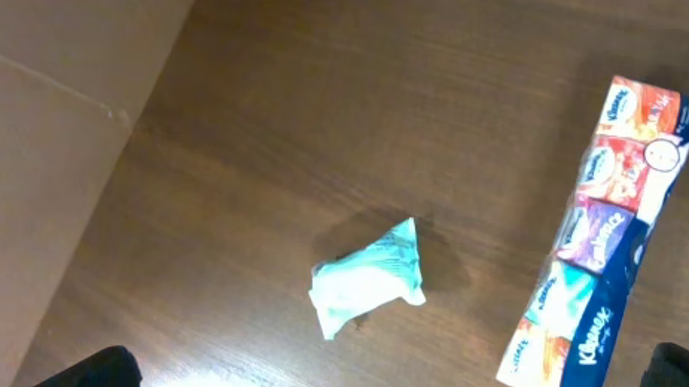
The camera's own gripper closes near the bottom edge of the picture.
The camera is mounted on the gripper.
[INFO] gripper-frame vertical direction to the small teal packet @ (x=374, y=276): down
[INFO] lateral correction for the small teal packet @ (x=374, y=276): left
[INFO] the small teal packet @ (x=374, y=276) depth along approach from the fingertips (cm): 29.0
